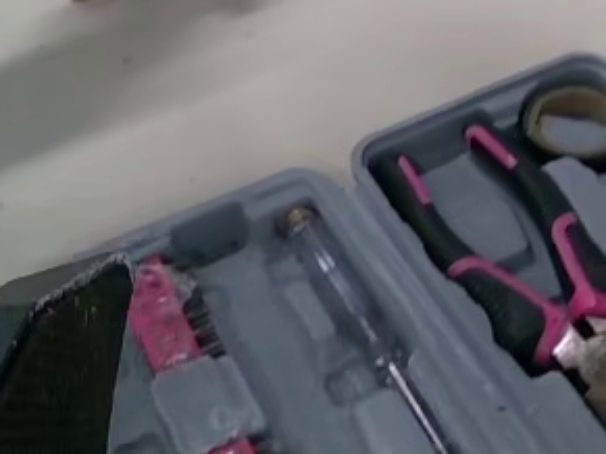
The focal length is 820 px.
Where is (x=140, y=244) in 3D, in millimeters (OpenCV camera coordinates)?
(-58, 6, 291)

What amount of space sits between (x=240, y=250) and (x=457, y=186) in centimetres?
8.5

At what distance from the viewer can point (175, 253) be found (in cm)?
29.5

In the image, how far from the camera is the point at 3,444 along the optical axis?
0.066 metres

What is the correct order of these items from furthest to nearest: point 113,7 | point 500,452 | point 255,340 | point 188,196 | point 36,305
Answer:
point 113,7 > point 188,196 > point 255,340 > point 500,452 > point 36,305

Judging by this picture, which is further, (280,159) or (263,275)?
(280,159)

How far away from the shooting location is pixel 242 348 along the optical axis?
27.2 centimetres

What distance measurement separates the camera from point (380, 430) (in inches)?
9.58

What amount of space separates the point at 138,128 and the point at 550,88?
17.7 cm

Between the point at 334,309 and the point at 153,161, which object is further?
the point at 153,161

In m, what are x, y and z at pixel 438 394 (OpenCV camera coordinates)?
(0.042, 0.051, 0.247)

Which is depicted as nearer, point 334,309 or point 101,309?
point 101,309

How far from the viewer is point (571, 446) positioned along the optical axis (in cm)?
23.1

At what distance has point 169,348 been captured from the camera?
0.266 m

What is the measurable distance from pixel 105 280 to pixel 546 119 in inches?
10.33

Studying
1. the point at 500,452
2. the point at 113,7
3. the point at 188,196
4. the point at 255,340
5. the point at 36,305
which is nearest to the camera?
the point at 36,305

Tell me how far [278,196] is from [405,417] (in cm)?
9.9

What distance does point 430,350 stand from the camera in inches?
10.06

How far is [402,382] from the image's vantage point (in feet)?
0.830

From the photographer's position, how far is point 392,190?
0.987ft

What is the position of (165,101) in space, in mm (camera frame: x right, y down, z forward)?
(-62, -57, 367)

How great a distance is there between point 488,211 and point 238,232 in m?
0.093

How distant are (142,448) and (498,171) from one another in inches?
6.37
